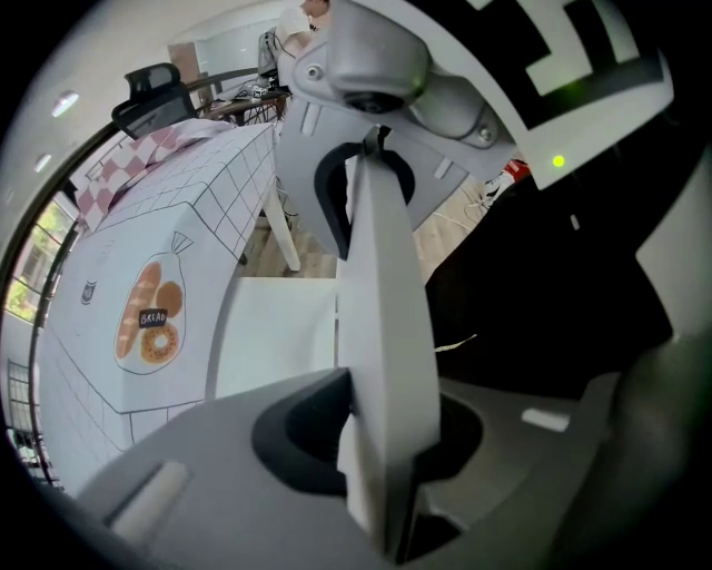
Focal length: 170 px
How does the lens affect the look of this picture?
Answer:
Strong fisheye distortion with dark corners
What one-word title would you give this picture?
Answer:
Gripping
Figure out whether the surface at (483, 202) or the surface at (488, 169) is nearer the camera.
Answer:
the surface at (488, 169)
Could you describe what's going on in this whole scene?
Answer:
A grey gripper with black pads is closed around a flat white piece in an indoor room. To the left is a table covered with a white cloth printed with a bag of bread, with a pink and white checked cloth at its far end. A black office chair, part of a person and some windows can be seen in the background.
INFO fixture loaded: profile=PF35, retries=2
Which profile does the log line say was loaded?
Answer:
The log line says profile PF35 was loaded.
